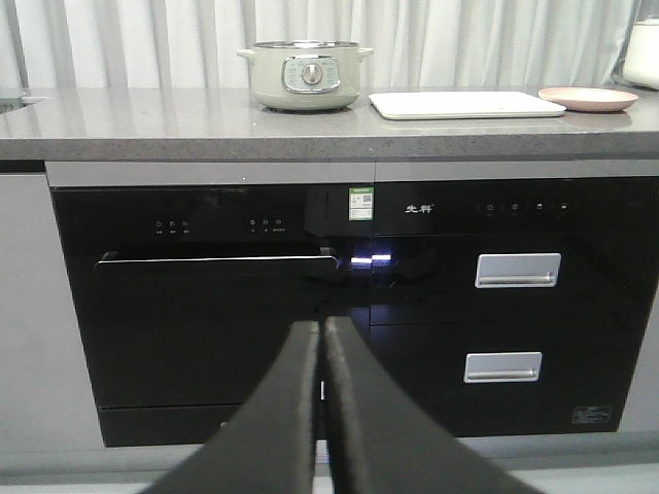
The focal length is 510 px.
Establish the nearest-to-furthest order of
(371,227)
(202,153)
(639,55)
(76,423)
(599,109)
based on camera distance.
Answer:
1. (202,153)
2. (371,227)
3. (599,109)
4. (76,423)
5. (639,55)

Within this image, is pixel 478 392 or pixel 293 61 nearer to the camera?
pixel 293 61

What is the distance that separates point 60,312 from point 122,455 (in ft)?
1.302

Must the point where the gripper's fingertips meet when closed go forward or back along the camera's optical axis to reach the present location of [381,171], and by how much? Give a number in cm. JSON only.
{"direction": "forward", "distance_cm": 80.9}

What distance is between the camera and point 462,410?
1.159 meters

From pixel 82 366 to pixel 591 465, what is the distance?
1194 mm

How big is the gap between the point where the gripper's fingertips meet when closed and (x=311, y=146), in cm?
79.6

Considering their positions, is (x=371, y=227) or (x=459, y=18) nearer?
(x=371, y=227)

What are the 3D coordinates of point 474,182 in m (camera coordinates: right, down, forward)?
(0.292, -0.079, 0.945)

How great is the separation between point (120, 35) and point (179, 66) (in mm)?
179

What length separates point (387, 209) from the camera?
0.961 metres

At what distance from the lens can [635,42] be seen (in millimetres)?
1376

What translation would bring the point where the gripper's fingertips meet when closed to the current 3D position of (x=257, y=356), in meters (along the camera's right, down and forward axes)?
(-0.124, 0.247, 0.953)

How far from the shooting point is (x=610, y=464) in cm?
123.8

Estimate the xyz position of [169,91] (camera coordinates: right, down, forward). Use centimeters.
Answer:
(-40.7, -37.1, 141.3)

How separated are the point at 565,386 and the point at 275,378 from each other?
1236 millimetres

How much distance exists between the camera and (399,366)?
110.4 cm

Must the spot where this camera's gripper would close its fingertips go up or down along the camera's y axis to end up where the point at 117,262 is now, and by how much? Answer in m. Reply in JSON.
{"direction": "down", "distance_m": 0.041}

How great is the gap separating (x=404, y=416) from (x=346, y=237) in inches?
35.60

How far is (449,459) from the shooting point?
0.065 metres

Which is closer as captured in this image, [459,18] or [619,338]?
[619,338]

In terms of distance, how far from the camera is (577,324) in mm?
1075

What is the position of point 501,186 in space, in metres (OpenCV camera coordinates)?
(0.345, -0.071, 0.951)

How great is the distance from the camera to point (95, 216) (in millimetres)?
938

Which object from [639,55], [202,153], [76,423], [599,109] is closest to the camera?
[202,153]

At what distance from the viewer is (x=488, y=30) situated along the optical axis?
4.712ft

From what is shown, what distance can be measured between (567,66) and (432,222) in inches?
33.47
